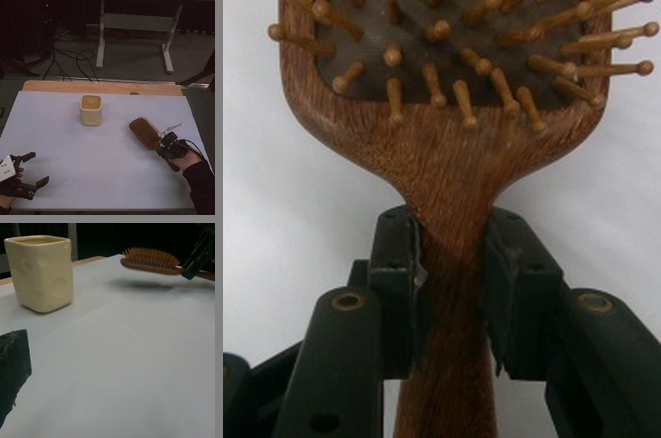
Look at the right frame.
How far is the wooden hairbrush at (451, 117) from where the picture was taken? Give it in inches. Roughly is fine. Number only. 3
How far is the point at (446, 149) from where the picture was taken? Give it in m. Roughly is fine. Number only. 0.08
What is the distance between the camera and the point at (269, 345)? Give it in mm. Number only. 123
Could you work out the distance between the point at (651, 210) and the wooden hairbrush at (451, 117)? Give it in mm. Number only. 99
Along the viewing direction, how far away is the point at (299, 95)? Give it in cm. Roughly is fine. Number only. 8
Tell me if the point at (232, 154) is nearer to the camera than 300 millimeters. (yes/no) yes
